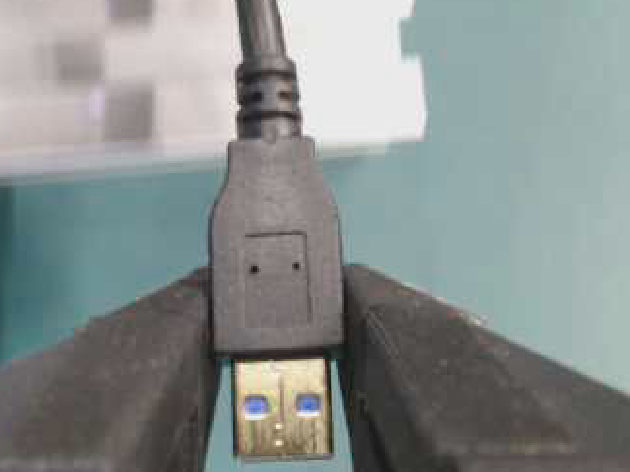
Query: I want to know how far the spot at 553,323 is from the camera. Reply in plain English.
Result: That's 13.9 cm.
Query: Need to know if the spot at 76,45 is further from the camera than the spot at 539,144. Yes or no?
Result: No
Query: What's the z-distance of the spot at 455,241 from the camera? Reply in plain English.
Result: The spot at 455,241 sits about 22.3 cm away.
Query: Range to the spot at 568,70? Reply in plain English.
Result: Looks like 22.9 cm.
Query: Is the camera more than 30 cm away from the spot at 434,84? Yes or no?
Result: No
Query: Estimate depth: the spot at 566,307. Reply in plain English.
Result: The spot at 566,307 sits about 22.8 cm away.
